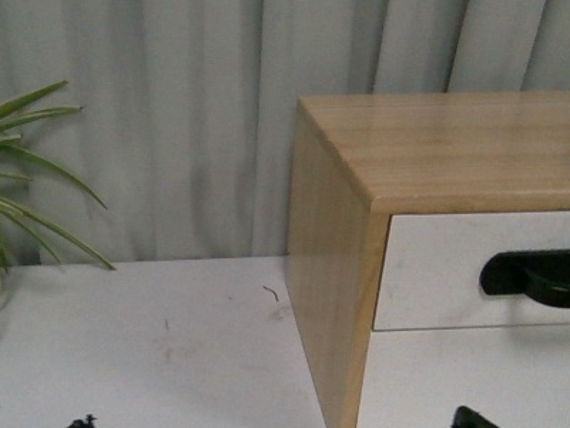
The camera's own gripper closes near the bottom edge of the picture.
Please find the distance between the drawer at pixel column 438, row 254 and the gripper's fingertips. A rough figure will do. about 10 in
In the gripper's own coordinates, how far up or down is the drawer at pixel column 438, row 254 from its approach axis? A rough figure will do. 3 in down
